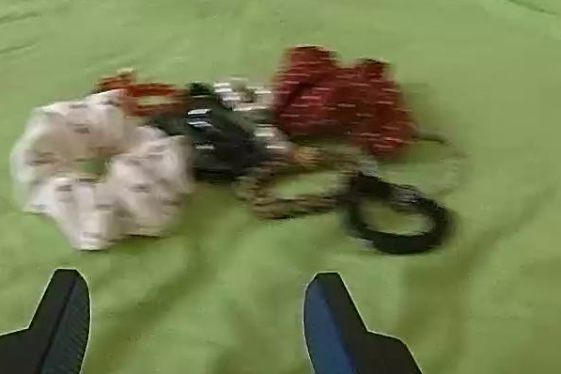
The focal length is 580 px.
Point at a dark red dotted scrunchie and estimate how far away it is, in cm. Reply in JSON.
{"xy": [322, 95], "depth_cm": 32.0}
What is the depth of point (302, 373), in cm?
20.6
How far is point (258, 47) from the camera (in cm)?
41.7
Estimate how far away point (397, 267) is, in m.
0.25
